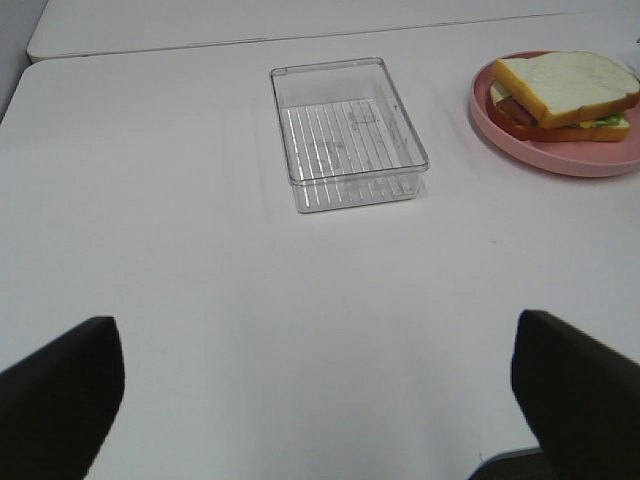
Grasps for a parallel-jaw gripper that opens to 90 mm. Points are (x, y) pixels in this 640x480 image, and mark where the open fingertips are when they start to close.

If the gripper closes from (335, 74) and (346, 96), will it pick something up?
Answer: Yes

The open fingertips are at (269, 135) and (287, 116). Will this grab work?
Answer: No

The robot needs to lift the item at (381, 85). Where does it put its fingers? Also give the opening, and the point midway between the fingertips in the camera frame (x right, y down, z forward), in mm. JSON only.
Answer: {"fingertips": [[371, 118], [411, 110]], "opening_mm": 48, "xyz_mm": [83, -116, 554]}

